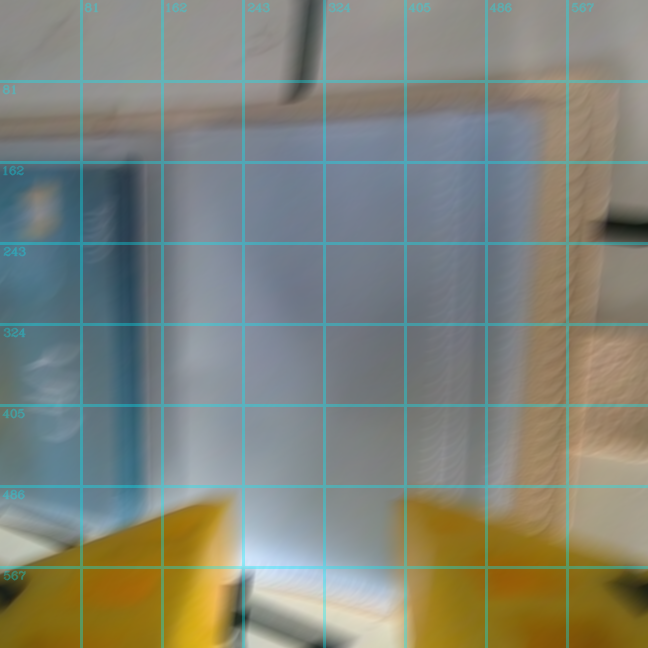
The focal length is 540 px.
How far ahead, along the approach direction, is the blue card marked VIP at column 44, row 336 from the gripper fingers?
4.5 cm
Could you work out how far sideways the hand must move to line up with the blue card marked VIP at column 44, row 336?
left: 6.3 cm
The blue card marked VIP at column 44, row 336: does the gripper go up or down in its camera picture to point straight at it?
up
